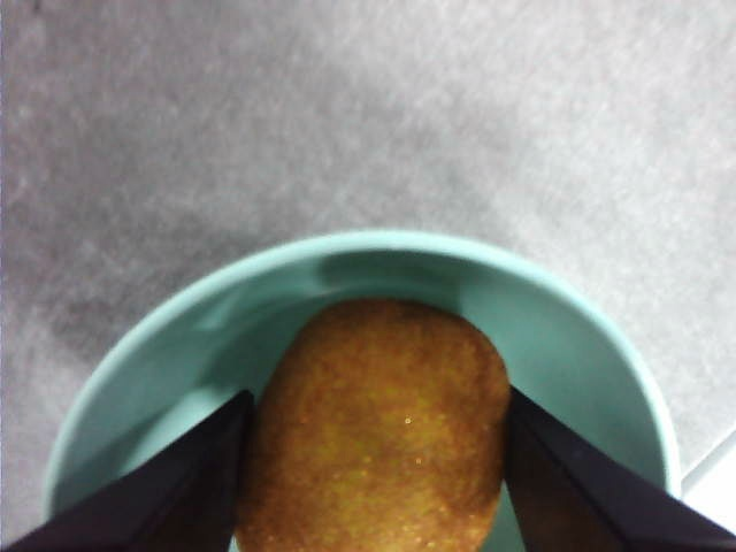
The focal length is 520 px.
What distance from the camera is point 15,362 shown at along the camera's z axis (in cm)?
14.4

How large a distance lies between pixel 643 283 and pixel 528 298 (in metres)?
0.056

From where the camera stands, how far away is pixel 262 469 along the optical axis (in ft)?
0.323

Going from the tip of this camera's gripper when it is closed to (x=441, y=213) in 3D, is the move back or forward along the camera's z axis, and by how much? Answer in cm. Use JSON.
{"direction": "forward", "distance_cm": 2.1}

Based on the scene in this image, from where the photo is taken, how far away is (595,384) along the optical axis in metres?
0.131

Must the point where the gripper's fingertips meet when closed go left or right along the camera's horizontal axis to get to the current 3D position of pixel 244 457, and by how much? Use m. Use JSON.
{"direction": "left", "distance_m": 0.028}

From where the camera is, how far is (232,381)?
136 mm

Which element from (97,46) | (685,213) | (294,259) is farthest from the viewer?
(685,213)

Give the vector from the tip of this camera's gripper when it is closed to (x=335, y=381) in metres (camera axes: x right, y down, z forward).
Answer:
(-0.009, -0.010, -0.025)

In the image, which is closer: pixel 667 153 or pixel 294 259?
pixel 294 259

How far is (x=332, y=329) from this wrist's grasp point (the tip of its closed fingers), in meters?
0.028

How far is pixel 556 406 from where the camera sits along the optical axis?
0.135 metres

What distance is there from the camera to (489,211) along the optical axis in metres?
0.145

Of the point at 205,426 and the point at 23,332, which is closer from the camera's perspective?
the point at 205,426

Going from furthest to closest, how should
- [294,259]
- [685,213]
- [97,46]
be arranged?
1. [685,213]
2. [97,46]
3. [294,259]

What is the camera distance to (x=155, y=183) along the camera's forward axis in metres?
0.137

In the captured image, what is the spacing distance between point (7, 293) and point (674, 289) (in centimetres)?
18.6

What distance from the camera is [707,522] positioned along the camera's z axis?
0.231ft

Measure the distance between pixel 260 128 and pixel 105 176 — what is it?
4.2cm

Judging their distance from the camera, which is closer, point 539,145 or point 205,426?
point 205,426

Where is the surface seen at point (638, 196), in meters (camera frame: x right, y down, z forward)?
(0.073, -0.023, 0.147)

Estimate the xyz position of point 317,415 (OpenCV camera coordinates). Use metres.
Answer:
(-0.011, 0.026, 0.097)

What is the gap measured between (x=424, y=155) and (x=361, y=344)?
61 mm

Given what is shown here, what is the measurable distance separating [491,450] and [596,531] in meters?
0.027

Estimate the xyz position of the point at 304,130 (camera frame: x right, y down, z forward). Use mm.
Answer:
(-19, -38, 136)

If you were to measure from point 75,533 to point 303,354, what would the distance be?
0.151ft

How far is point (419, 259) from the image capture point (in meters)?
0.102
